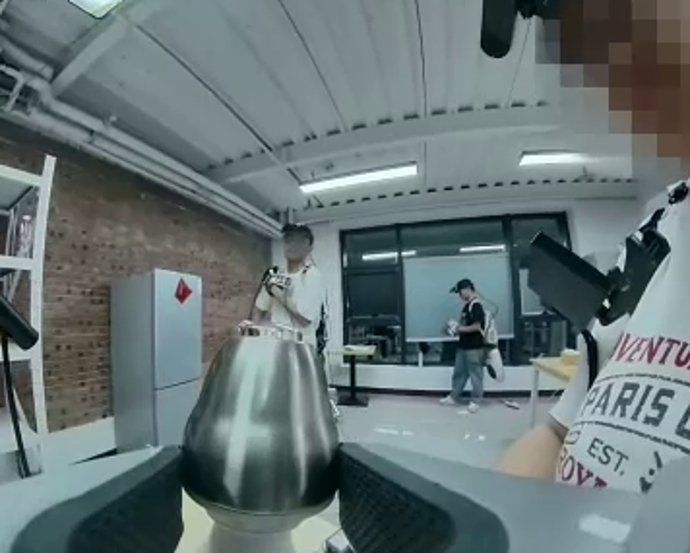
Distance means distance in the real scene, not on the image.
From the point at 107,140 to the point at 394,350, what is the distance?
424.6 cm

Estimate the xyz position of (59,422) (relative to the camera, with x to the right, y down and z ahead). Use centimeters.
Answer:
(-176.6, 93.5, 113.8)

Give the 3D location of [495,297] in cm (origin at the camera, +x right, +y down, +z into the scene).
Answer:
(217.6, 27.3, 427.5)

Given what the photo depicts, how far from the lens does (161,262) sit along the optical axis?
231.0 centimetres

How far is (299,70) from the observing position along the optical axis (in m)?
1.817

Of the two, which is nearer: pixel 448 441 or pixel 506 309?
pixel 448 441

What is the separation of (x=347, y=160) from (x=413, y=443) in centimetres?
286.1

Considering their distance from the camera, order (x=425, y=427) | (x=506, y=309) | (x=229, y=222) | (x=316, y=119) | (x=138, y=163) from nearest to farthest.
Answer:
1. (x=138, y=163)
2. (x=316, y=119)
3. (x=425, y=427)
4. (x=229, y=222)
5. (x=506, y=309)

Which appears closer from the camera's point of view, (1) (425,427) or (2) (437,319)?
(1) (425,427)

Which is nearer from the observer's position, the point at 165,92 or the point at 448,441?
the point at 165,92

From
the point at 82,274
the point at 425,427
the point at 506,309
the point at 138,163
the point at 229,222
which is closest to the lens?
the point at 82,274

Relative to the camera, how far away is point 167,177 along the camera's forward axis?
2182 mm

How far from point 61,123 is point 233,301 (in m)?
2.665

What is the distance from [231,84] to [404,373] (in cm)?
394.4

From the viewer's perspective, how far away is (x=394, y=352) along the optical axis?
14.393ft

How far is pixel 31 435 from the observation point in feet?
2.248

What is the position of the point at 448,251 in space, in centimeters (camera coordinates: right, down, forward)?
(153.3, -37.7, 447.8)

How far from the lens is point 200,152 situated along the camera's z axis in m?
2.569

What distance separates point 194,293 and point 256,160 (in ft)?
5.127

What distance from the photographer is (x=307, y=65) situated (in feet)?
5.813

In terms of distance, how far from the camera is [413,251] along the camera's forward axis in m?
4.561

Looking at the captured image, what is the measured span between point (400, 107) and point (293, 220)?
2.603 m

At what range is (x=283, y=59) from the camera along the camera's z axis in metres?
1.686
